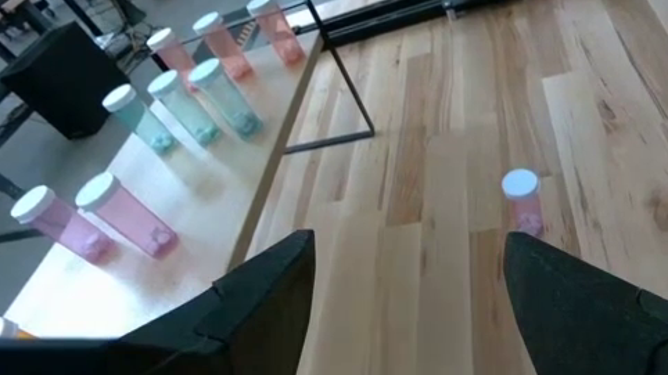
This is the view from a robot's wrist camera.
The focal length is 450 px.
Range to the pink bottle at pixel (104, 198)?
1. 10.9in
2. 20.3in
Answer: 1.
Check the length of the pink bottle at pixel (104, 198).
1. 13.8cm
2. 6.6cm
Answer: 2.
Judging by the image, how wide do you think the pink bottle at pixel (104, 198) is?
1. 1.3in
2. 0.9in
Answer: 2.
